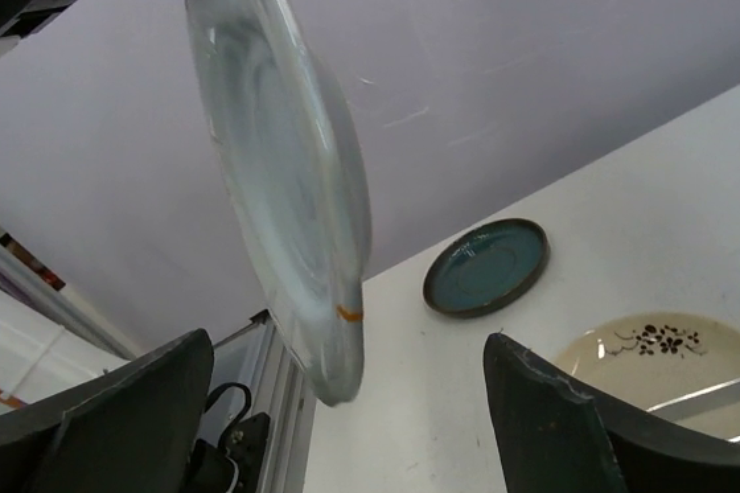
If the robot moves its gripper to the left, does the gripper head away from the cream plate at column 652, row 357? True or false? True
Within the camera frame, is the cream plate at column 652, row 357 situated up or down from the small blue-grey round plate at column 490, row 265? Down
From the camera's view, does the gripper sit left or right of the small blue-grey round plate at column 490, row 265? Left
Does moving the small blue-grey round plate at column 490, row 265 to where the cream plate at column 652, row 357 is mean moving it farther from the camera or closer to the camera? Closer
